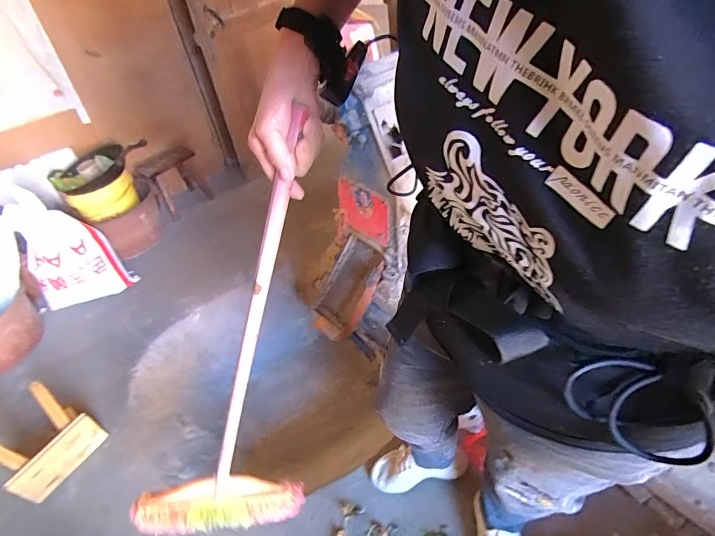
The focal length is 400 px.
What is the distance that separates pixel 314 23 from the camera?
0.42 m

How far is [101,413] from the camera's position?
1.32 metres

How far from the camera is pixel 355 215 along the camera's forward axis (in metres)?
1.40

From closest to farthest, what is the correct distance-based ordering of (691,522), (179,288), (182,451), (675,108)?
(675,108) → (691,522) → (182,451) → (179,288)

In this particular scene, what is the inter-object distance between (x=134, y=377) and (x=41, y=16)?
1.85 metres

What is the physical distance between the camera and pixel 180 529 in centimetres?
80.4

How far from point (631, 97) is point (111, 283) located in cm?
205.0

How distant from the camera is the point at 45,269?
1.59 meters

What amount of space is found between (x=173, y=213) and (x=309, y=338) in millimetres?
1197

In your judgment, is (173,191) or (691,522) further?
(173,191)

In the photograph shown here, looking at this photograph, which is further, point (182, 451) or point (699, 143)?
point (182, 451)

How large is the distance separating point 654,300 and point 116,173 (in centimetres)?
220.8

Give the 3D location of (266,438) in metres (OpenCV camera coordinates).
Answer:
(-0.354, 0.656, 1.529)

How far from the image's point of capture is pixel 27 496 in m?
1.06

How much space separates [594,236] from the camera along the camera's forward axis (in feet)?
0.62

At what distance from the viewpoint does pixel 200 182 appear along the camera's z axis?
2489 mm

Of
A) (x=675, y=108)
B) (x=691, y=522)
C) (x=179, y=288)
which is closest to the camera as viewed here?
(x=675, y=108)

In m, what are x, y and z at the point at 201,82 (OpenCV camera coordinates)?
(-0.977, -1.155, 2.440)

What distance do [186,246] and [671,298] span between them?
2.21 m

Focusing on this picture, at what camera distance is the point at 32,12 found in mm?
1909

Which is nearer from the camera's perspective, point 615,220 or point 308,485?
point 615,220

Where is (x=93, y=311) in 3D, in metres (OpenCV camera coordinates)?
(-1.167, 0.192, 1.693)

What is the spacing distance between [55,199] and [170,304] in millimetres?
870
